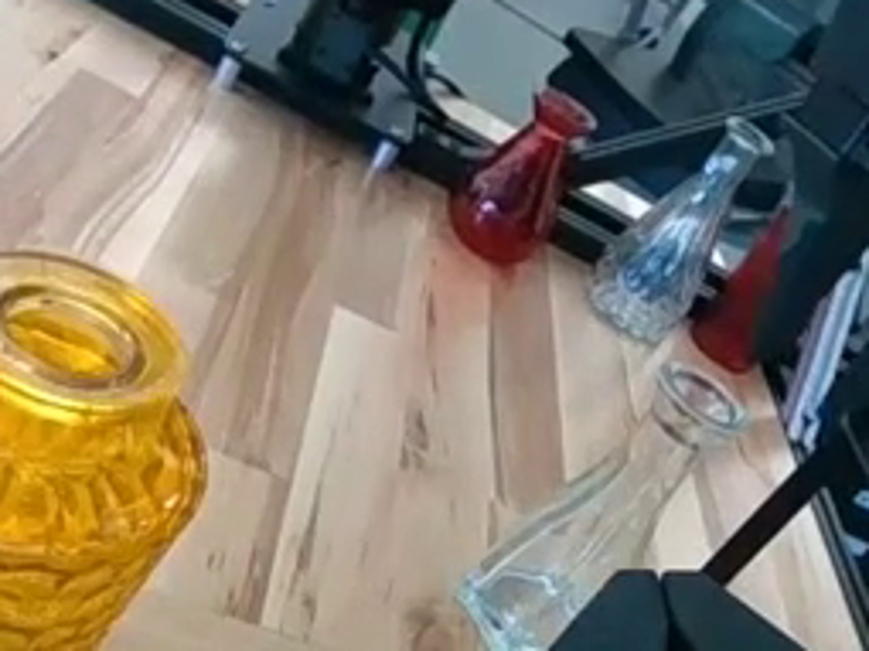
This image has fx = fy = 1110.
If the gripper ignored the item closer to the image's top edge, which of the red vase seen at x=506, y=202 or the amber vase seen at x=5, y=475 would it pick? the amber vase
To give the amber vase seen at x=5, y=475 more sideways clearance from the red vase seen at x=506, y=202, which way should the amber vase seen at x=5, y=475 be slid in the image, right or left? left
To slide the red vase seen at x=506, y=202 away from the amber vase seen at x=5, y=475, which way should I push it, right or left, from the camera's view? right
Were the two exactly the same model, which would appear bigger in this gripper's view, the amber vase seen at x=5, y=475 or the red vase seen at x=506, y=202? the amber vase
